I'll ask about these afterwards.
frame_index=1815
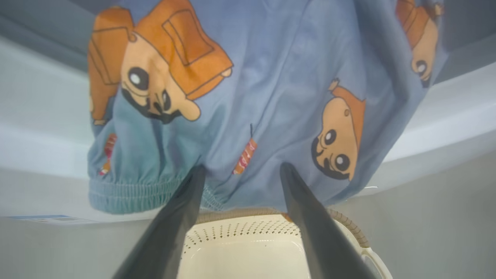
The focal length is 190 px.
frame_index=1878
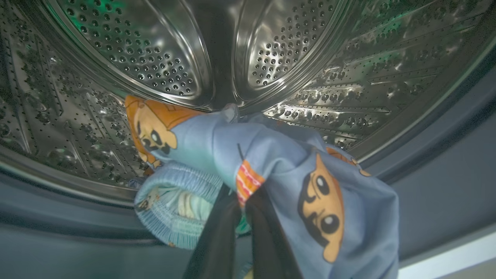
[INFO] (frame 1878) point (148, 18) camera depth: 26 cm
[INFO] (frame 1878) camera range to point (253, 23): 29 cm
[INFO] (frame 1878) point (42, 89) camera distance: 21 cm
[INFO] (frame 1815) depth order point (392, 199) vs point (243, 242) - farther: point (392, 199)
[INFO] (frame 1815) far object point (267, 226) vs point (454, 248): point (454, 248)
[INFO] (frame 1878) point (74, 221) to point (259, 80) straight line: 31 cm
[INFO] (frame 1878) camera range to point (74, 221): 13 cm
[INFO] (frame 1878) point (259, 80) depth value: 35 cm
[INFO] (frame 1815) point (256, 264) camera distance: 32 cm
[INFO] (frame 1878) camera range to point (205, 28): 28 cm
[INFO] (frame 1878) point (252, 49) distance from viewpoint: 32 cm
